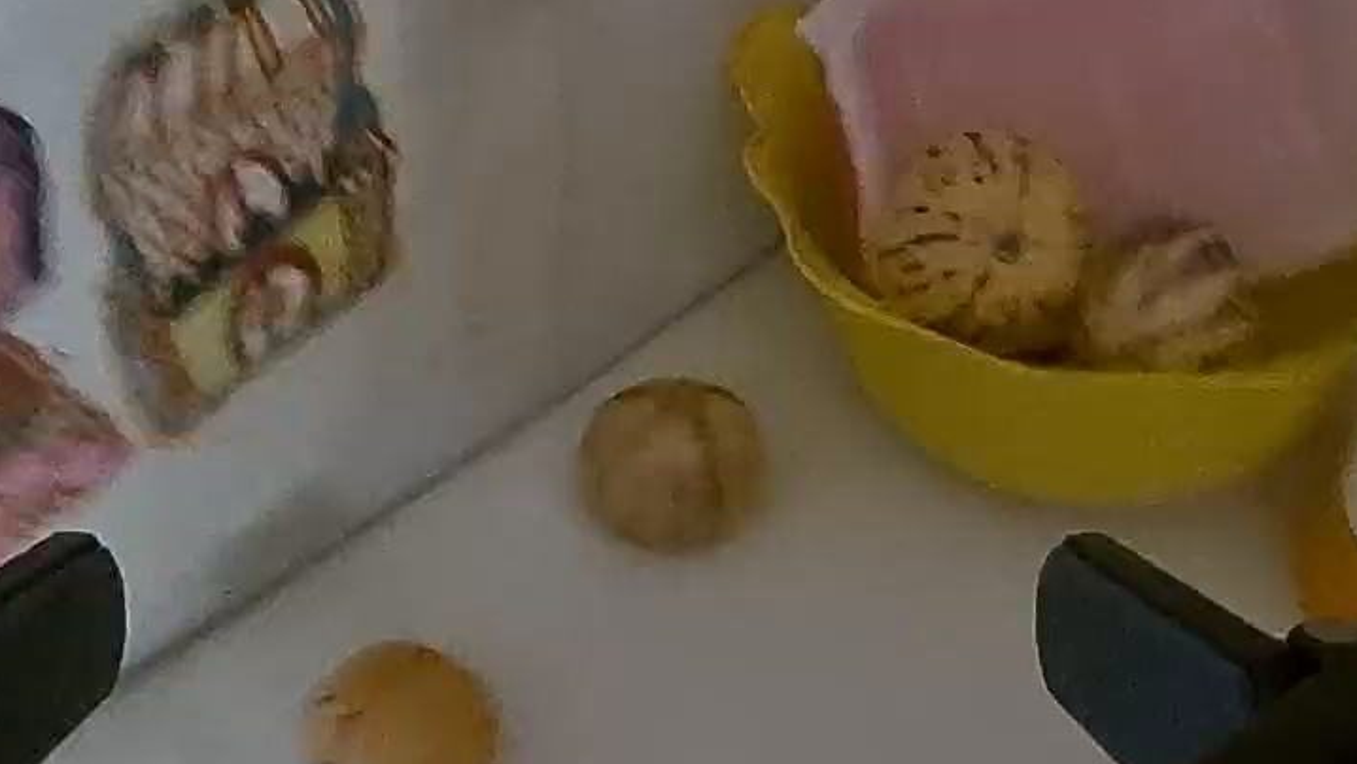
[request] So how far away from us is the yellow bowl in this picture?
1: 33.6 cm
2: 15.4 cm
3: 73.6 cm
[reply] 1
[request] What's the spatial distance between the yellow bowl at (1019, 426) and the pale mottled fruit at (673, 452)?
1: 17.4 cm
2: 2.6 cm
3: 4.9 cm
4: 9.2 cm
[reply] 4
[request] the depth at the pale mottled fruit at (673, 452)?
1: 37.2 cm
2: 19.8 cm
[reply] 1
